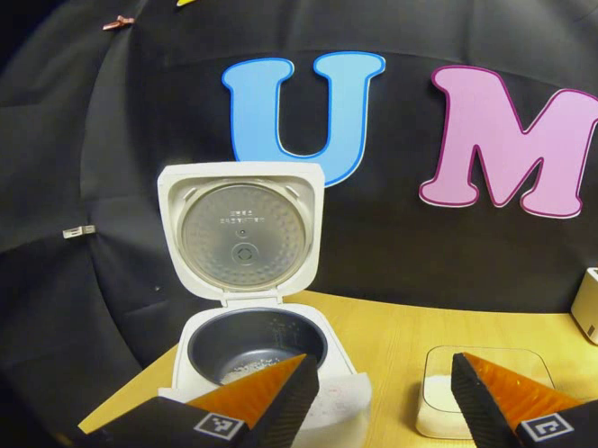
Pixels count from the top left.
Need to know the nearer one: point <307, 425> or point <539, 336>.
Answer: point <307, 425>
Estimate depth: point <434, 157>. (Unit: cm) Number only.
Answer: 47.2
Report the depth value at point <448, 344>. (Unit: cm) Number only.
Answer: 52.3
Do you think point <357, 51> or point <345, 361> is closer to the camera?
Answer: point <345, 361>
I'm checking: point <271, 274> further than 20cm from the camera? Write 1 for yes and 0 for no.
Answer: 1
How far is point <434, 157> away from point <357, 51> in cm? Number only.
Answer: 27.4
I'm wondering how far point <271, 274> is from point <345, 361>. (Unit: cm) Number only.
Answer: 20.5
